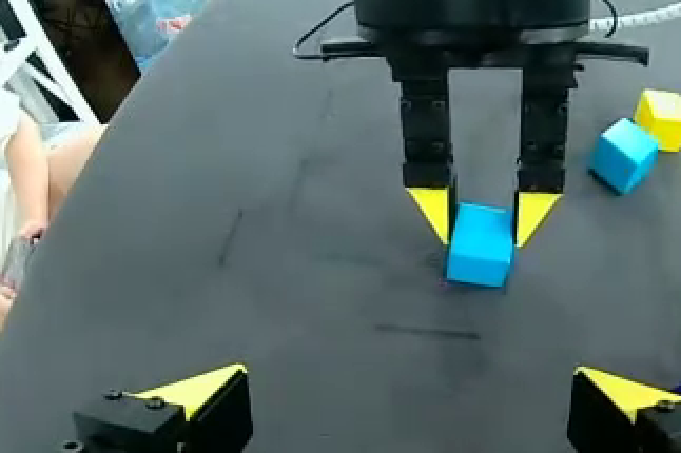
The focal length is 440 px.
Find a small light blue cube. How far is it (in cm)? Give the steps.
Location: (483, 234)
Endpoints: (475, 283), (488, 208)
Apparent size = √((488 − 475)² + (283 − 208)²) = 76 px
Actual size ≈ 3.8 cm
Distance from the camera = focal length × actual size / apparent size = 440 × 3.8 / 76 = 22.0 cm
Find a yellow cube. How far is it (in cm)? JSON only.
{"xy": [663, 112], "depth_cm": 25.7}
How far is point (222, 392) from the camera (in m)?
0.092
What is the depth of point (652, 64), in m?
0.336
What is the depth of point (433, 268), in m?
0.239
